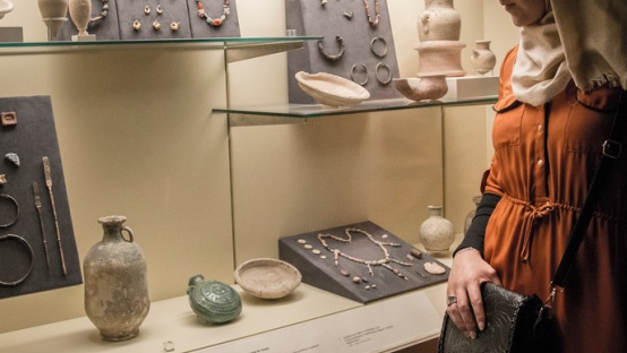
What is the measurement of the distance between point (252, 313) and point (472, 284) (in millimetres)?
838

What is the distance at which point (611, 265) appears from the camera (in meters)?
1.82

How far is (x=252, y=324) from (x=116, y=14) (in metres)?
1.09

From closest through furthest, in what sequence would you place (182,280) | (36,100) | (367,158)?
(36,100)
(182,280)
(367,158)

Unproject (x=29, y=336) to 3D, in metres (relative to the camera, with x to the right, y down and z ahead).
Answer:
(-0.89, 0.51, 2.29)

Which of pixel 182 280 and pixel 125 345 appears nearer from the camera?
pixel 125 345

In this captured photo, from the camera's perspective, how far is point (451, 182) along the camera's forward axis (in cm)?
349

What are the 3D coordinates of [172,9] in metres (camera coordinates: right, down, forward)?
(-0.47, -0.56, 2.39)

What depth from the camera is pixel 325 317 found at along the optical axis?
2426 mm

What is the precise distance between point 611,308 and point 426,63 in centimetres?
135

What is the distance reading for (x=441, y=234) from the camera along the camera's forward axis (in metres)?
3.10

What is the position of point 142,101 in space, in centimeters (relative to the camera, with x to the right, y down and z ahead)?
(-60, -26, 250)

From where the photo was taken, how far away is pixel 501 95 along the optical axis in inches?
84.0

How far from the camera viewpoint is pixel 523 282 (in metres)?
1.95

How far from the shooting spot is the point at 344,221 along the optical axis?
3.12 m

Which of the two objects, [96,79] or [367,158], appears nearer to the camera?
[96,79]

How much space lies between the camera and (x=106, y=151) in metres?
2.45

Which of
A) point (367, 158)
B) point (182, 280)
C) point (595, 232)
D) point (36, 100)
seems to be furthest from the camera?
point (367, 158)

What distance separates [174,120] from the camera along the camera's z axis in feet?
8.47

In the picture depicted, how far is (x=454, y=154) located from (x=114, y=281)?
186cm

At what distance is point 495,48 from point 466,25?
6.6 inches

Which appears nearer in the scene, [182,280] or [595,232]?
[595,232]

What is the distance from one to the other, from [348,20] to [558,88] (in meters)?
1.24
